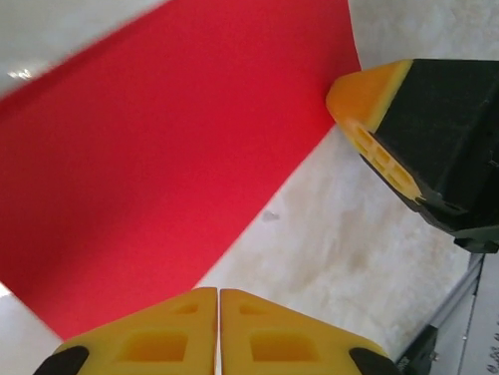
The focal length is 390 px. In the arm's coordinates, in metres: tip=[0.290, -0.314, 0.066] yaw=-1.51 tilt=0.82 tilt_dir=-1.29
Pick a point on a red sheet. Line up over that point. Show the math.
Red sheet: at (100, 186)
Where the gripper would land: (107, 237)
Gap right in the image ≈ -0.001 m
Gap up in the image ≈ 0.018 m
Image right, in the arm's axes = (cos(yaw), sin(yaw)) = (cos(-1.51), sin(-1.51)) = (0.061, -0.998)
Image up, in the arm's axes = (-sin(yaw), cos(yaw)) = (0.998, 0.061)
Move = gap right * image right + gap up * image up = -0.001 * (0.061, -0.998) + 0.018 * (0.998, 0.061) = (0.018, 0.002) m
Target = tip + move = (0.290, -0.314) + (0.018, 0.002) = (0.308, -0.312) m
Distance to move = sqrt(0.018^2 + 0.002^2) = 0.018 m
Already lined up (within 0.02 m)? 0.018 < 0.02, so yes
